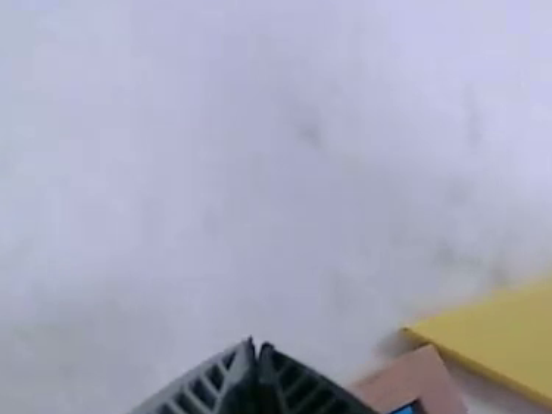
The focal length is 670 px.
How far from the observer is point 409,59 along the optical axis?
181mm

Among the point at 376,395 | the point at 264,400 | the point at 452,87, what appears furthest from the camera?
the point at 452,87

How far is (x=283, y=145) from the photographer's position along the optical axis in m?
0.170

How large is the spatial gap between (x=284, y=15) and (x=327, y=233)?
0.195 ft

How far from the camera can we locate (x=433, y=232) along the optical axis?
0.557 ft

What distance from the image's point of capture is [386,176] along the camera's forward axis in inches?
6.77

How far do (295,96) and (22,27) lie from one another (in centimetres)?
7.0

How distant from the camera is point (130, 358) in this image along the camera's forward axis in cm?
15.2

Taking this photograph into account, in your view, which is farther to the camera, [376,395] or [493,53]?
[493,53]

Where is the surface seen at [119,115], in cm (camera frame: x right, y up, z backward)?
(-3.8, 2.2, -16.7)

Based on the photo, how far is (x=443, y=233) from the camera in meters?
0.170

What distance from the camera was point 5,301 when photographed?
0.152 m

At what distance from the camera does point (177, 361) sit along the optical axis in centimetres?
15.3

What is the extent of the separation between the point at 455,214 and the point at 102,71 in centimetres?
9.6

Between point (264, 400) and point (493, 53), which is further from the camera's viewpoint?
point (493, 53)

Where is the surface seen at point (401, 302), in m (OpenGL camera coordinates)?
(0.031, -0.024, -0.165)

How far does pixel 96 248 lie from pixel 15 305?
0.022m

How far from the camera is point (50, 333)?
151 millimetres

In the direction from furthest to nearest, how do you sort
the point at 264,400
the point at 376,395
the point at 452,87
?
1. the point at 452,87
2. the point at 376,395
3. the point at 264,400

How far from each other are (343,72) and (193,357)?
0.271ft

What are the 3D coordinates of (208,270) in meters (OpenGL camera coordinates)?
(-0.016, -0.015, -0.160)

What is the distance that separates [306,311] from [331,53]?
0.068 m
